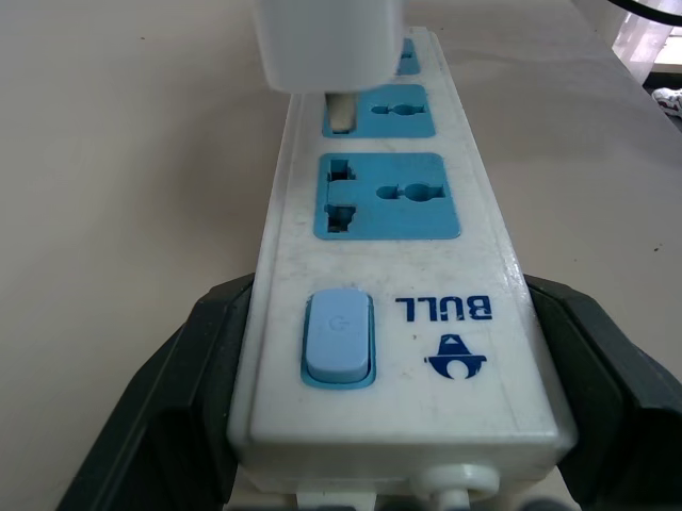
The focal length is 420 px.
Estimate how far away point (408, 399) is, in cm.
6.8
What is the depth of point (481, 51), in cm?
22.2
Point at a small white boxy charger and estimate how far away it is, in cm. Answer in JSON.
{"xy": [328, 40], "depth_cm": 5.9}
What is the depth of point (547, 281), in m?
0.09
